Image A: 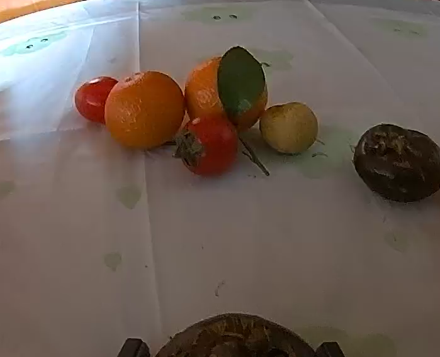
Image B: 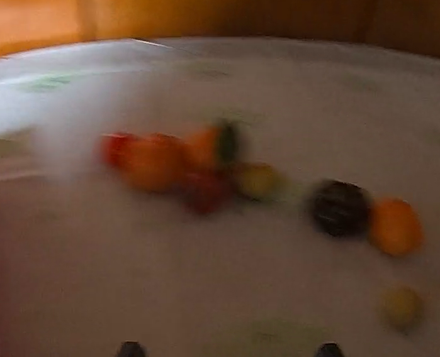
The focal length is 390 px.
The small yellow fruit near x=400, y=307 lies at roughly 19.1 centimetres from the camera.
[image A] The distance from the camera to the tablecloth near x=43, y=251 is 14.4 centimetres.
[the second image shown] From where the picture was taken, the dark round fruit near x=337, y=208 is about 24.2 centimetres away.
